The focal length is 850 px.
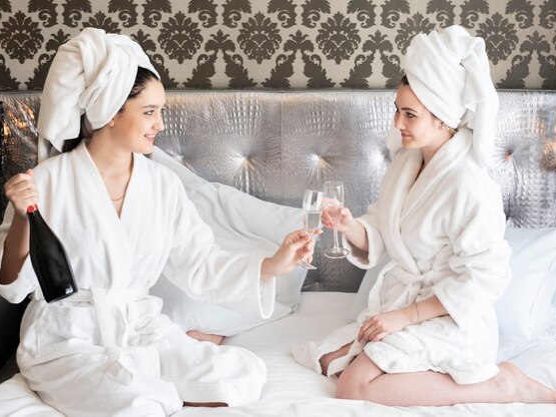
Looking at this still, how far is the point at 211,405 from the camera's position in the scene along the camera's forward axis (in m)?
2.38

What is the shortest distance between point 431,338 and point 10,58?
206 centimetres

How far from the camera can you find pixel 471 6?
3461mm

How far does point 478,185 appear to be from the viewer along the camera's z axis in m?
2.55

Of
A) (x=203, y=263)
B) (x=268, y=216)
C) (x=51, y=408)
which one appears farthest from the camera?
(x=268, y=216)

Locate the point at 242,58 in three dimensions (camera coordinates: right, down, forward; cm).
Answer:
(-15, -61, 347)

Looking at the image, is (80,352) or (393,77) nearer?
(80,352)

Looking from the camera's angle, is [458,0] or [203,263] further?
[458,0]

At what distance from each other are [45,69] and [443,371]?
202cm

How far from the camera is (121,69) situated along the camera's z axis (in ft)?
8.07

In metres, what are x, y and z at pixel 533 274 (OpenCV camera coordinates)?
(0.90, 0.23, 2.99)

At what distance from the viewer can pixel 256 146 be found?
11.0ft

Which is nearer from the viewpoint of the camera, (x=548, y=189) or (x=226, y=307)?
(x=226, y=307)

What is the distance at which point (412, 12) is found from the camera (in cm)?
345

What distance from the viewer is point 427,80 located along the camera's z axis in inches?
99.1

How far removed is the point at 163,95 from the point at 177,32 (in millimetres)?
928

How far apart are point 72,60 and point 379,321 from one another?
1.18m

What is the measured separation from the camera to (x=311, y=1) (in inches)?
135

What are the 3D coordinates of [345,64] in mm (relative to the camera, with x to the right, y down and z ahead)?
(278, -591, 3483)

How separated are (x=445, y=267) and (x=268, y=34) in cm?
135

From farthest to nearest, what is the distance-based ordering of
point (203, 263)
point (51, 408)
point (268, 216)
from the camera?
point (268, 216) → point (203, 263) → point (51, 408)

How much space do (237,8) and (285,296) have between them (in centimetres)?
118

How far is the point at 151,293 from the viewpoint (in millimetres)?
2991
